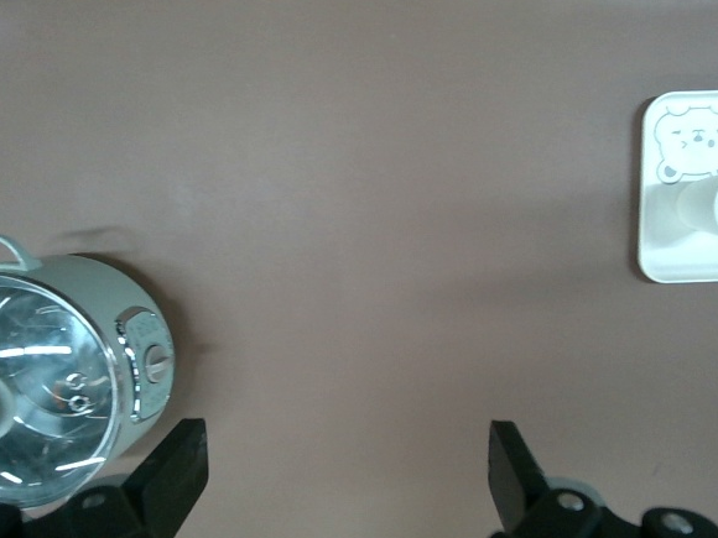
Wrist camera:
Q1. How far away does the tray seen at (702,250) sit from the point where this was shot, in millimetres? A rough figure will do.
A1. ~555 mm

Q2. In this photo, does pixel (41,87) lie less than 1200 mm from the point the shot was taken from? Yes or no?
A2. yes

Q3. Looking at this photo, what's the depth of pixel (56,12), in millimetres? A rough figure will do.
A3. ~563 mm

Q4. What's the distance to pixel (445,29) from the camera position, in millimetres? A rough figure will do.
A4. ~542 mm

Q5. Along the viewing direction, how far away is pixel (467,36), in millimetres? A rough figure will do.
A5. ~542 mm

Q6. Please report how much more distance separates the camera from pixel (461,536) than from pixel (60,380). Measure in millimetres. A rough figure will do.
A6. ~119 mm

